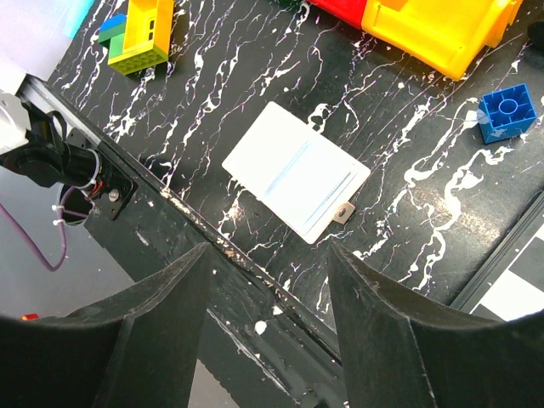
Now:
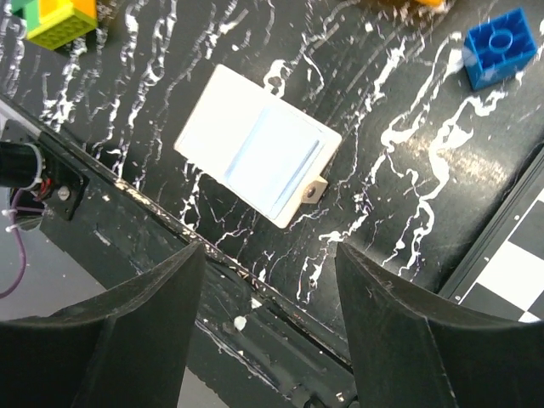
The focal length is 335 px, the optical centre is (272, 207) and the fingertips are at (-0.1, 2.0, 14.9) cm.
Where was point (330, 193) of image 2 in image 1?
[356, 218]
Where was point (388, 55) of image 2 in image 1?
[416, 109]
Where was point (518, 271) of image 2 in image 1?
[516, 297]
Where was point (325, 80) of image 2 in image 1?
[361, 123]
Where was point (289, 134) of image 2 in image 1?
[325, 164]
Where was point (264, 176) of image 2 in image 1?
[300, 197]
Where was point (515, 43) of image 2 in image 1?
[519, 109]
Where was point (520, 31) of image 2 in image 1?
[524, 101]
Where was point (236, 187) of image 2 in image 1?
[273, 204]
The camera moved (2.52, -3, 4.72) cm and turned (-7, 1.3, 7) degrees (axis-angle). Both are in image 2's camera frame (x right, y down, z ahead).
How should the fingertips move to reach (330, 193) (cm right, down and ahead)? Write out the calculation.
In image 1: (356, 218)
Lens distortion: small
With the camera's turn undone = (356, 218) rotated by (7, -1.3, -7) degrees = (347, 167)
Disparity in y = 167 - 193 = -26 px
Pixels from centre = 167 - 207 = -40 px
Depth = (focal length * move down - pixels from centre * move ahead) / disparity = (335 * (-3) - (-40) * 4.72) / (-26) = (-1005 - (-188.8)) / (-26) = -816.2 / (-26) = 31.4 cm
Right of the camera = (x - centre x) * depth / focal length = (330 - 272) * 31.4 / 335 = 5.4 cm
Down from the camera = (y - centre y) * depth / focal length = (193 - 207) * 31.4 / 335 = -1.3 cm
From the fingertips = (right, down, depth) - fingertips = (5.4, -1.3, 31.4) - (-0.1, 2.0, 14.9) = (5.5, -3.3, 16.5) cm
Between the fingers? no
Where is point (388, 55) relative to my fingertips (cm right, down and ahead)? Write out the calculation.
In image 1: (416, 109)
Lens distortion: small, but the point shifts too little to triangulate reliably
Depth: about 28.7 cm
Right of the camera: about 10.1 cm
Down from the camera: about -13.2 cm
From the fingertips = (right, down, depth) - fingertips = (10.1, -13.2, 28.7) - (-0.1, 2.0, 14.9) = (10.2, -15.2, 13.8) cm
Between the fingers? no
